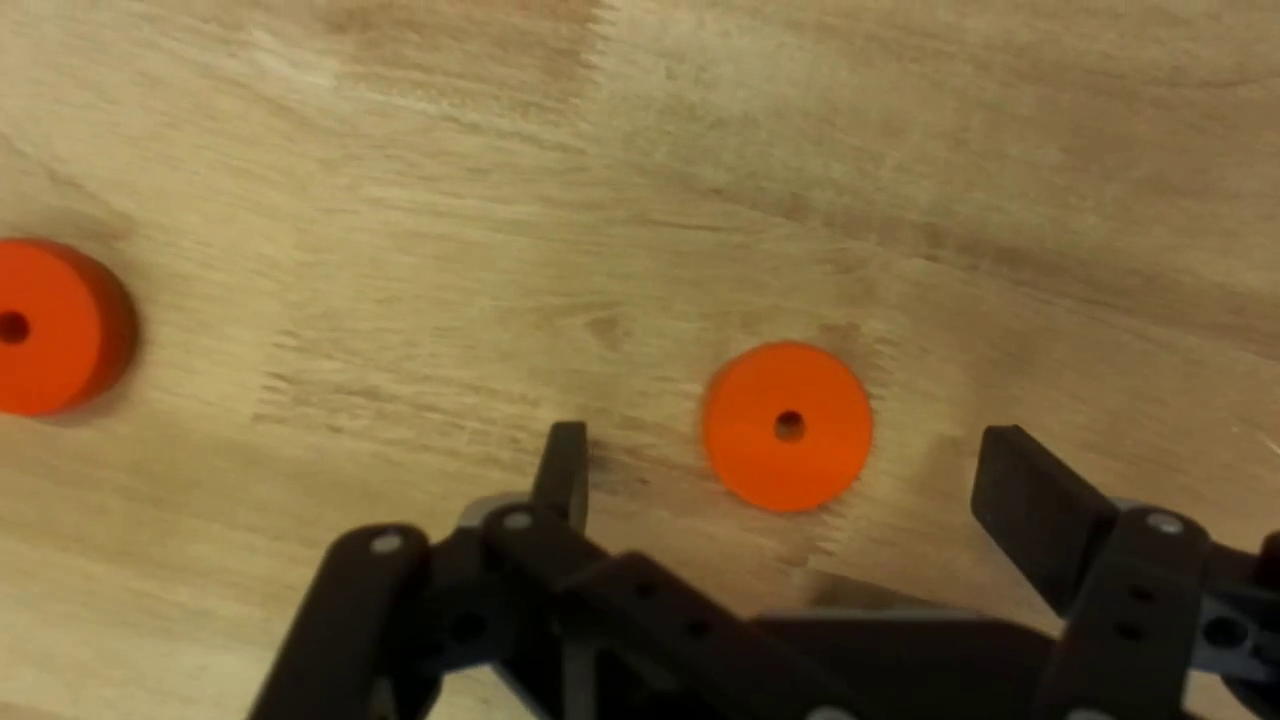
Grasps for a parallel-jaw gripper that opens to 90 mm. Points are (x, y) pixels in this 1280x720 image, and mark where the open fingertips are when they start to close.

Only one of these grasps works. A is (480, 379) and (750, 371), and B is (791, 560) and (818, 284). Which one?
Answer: B

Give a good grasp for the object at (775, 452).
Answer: [[698, 520], [865, 322]]

